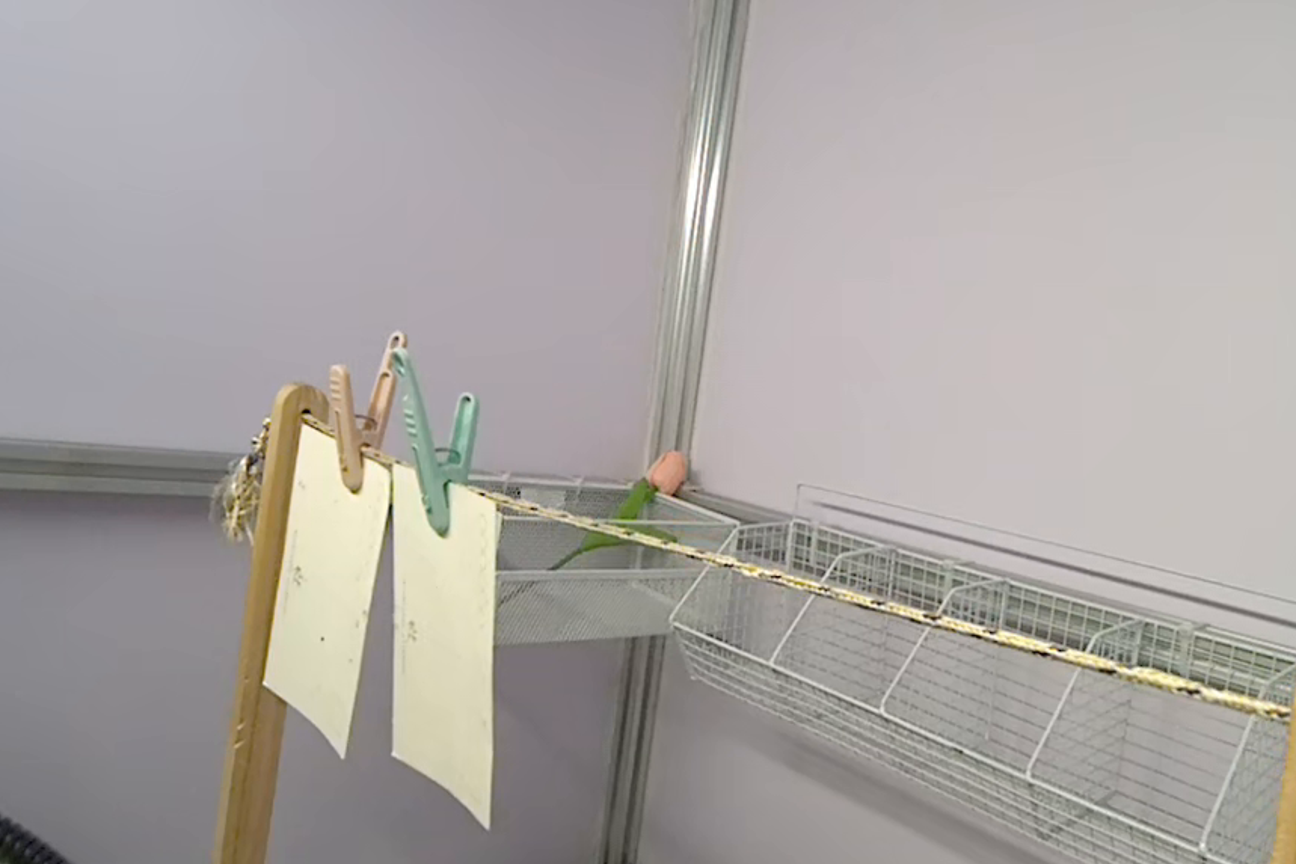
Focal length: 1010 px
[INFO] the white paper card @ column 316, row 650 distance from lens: 55.3 centimeters.
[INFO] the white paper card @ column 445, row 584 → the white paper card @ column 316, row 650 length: 13.0 centimeters.
